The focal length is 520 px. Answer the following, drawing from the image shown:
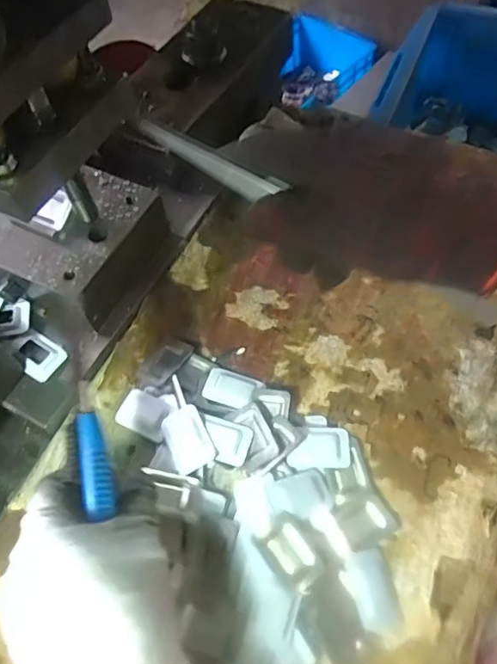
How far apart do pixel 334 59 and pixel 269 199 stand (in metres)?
1.51

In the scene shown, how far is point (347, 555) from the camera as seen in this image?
29.8 cm

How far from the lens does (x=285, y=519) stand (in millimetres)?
300

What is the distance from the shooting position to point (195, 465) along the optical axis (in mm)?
326

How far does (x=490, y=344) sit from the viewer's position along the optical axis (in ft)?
1.24

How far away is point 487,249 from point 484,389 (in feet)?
0.43

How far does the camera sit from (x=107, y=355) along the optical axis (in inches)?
14.25

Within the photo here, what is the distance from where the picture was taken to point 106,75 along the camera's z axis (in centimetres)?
29.4

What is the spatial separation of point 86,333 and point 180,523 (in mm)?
145

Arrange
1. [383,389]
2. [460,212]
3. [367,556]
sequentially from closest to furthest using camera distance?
1. [460,212]
2. [367,556]
3. [383,389]

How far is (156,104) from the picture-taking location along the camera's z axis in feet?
1.36

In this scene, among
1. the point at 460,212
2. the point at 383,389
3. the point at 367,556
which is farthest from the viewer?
the point at 383,389

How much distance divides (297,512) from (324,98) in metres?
1.33

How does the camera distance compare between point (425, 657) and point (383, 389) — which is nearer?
point (425, 657)

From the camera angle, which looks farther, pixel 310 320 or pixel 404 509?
pixel 310 320

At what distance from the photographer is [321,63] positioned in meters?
1.61

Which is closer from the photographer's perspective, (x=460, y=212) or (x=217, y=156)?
(x=460, y=212)

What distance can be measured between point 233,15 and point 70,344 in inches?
12.21

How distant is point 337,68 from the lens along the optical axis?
5.293 feet

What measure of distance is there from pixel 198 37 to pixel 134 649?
1.387 feet

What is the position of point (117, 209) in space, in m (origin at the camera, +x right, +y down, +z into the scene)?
(-0.091, -0.085, 0.365)

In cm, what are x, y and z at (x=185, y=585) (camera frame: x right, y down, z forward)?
(-3.5, 14.1, 28.9)

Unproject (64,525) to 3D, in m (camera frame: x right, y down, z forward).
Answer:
(-0.086, 0.091, 0.245)
